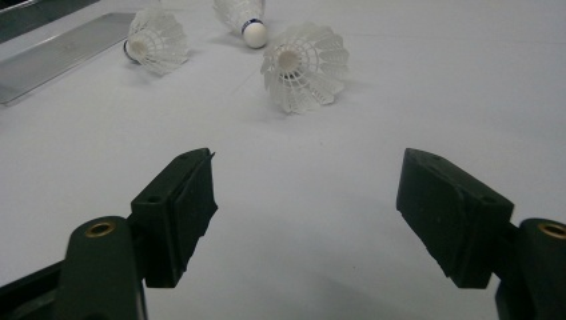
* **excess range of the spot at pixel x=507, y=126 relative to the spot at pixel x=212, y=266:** 1.6 inches
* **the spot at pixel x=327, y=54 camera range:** 8.4 inches
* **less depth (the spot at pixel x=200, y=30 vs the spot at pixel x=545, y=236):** the spot at pixel x=545, y=236
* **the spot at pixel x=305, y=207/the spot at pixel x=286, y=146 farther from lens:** the spot at pixel x=286, y=146
